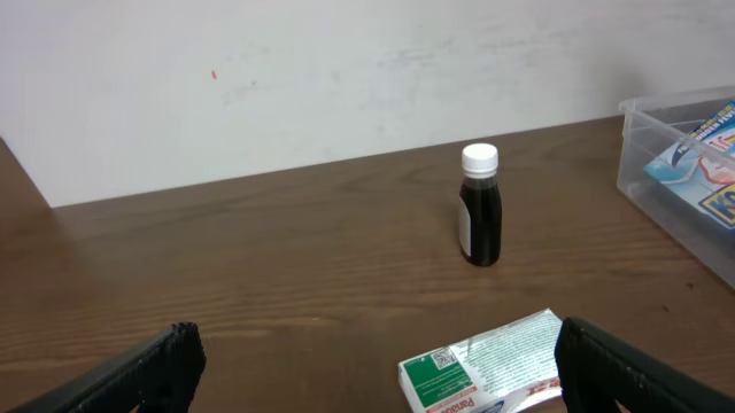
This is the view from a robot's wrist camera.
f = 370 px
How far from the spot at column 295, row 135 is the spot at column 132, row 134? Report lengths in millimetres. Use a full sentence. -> The spot at column 132, row 134 and the spot at column 295, row 135 sit about 254 mm from each other.
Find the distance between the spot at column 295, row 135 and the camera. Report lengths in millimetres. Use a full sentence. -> The camera sees the spot at column 295, row 135 at a depth of 594 mm.
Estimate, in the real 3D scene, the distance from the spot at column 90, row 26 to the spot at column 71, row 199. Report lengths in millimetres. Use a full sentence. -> A straight line from the spot at column 90, row 26 to the spot at column 71, row 199 would be 297 mm long.
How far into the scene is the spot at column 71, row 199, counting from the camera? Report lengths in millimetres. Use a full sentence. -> The camera's distance to the spot at column 71, row 199 comes out to 632 mm.
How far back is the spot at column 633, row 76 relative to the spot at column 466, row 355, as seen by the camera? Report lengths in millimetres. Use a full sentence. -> The spot at column 633, row 76 is farther from the camera than the spot at column 466, row 355 by 323 mm.
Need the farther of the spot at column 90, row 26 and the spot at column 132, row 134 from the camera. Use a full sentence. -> As for the spot at column 90, row 26 and the spot at column 132, row 134, the farther away is the spot at column 132, row 134.
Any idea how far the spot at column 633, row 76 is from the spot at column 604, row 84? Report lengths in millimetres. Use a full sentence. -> The Euclidean distance from the spot at column 633, row 76 to the spot at column 604, row 84 measures 44 mm.
